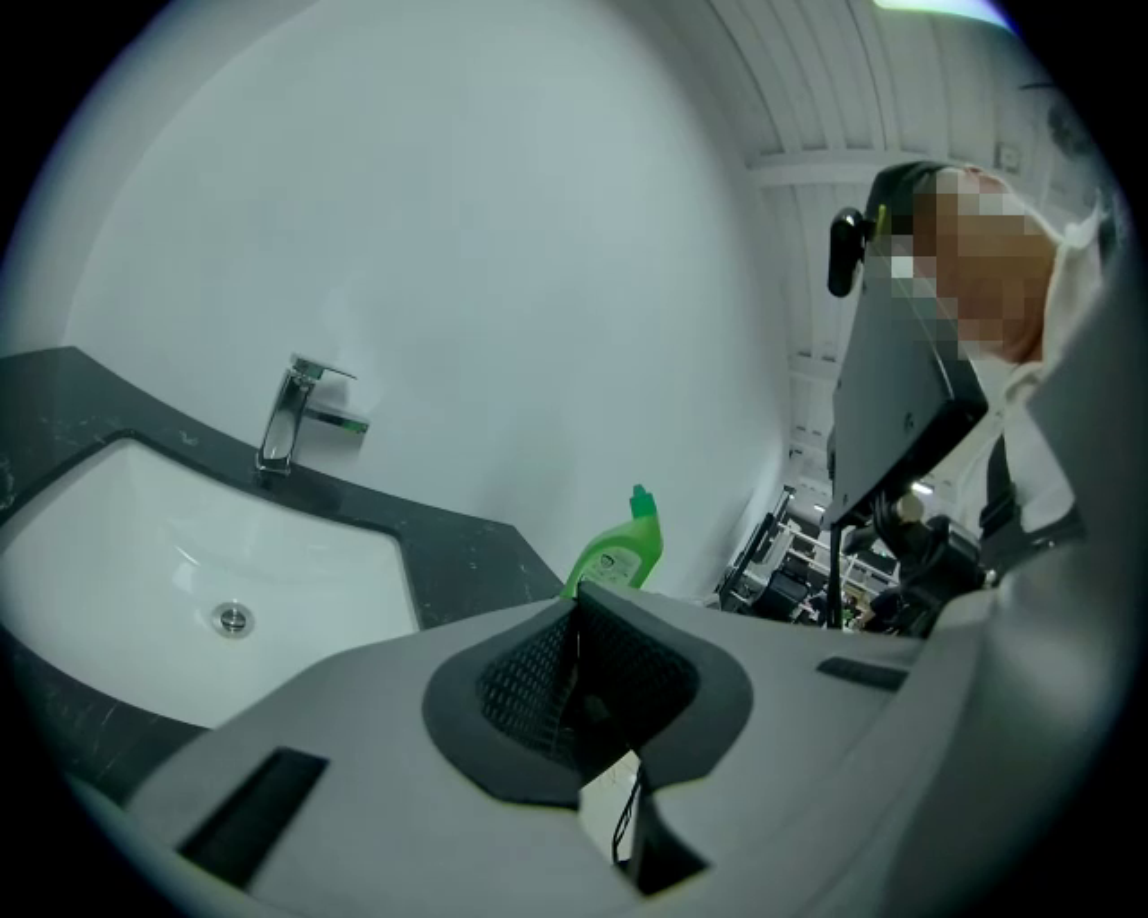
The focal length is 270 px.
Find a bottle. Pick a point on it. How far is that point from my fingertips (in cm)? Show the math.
Where the fingertips would meet: pixel (595, 580), depth ~ 11.0 cm
Bottle: pixel (617, 547), depth ~ 31.7 cm
Ahead = object depth - fingertip depth = 31.7 - 11.0 = 20.7 cm
Right of the fingertips ~ 4.2 cm
Down from the fingertips ~ 5.8 cm
Distance = sqrt(ahead**2 + right**2 + down**2) = sqrt(20.7**2 + 4.2**2 + 5.8**2) = 21.9 cm
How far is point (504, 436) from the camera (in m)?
0.57
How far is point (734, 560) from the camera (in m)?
3.07
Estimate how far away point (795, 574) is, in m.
2.57
